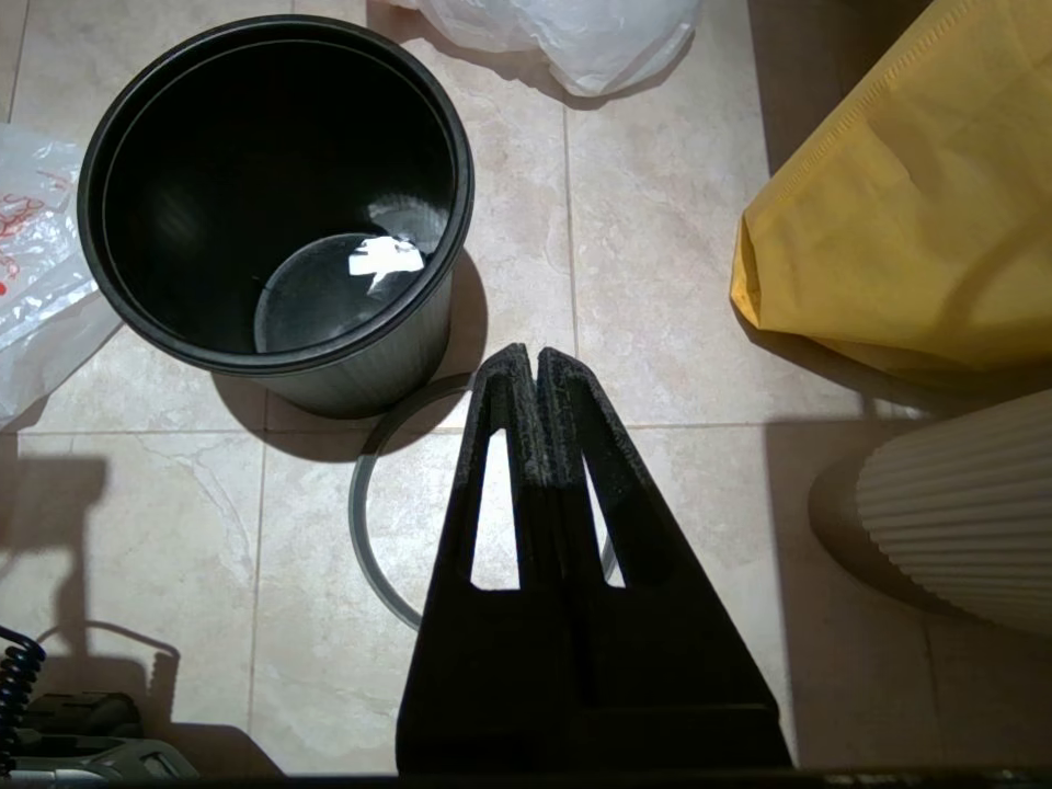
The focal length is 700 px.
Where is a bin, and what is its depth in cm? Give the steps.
Location: (137, 132)
Endpoints: (97, 125), (454, 266)
Span in the image = √((454 − 97)² + (266 − 125)²) = 384 px
Physical span ≈ 26.2 cm
Distance from the camera = focal length × physical span ÷ span in the image = 700 × 26.2 ÷ 384 = 47.8 cm
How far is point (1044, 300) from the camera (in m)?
0.444
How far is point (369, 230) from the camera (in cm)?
71.2
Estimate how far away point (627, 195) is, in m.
0.729
